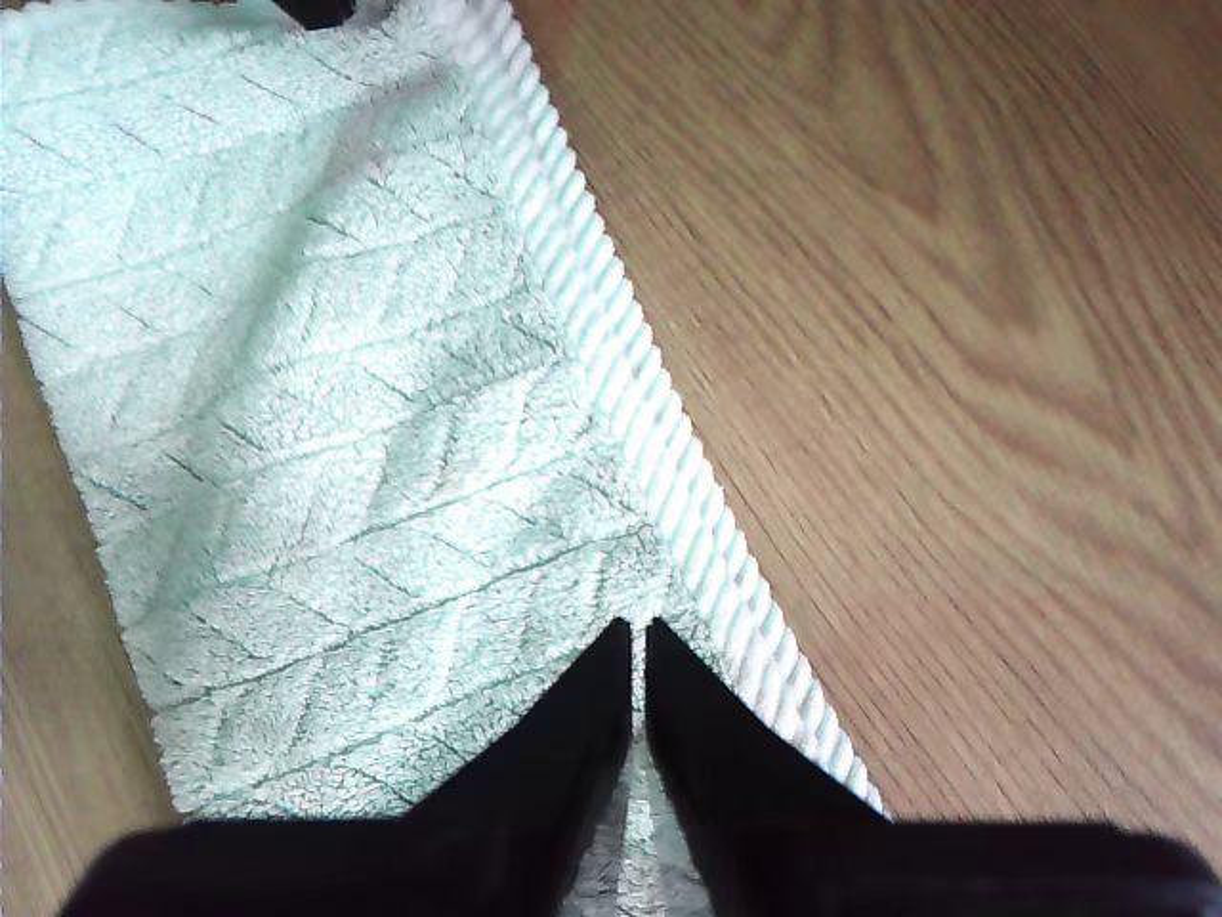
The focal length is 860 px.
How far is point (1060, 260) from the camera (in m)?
0.20
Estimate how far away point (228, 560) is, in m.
0.20
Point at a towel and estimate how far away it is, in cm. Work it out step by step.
Location: (327, 383)
Edges: (89, 523), (650, 340)
Span in pixels = √((650 - 89)² + (523 - 340)²) = 590 px
Actual span ≈ 13.8 cm
Depth = focal length × actual span / span in pixels = 860 × 13.8 / 590 = 20.1 cm
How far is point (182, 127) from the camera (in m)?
0.22
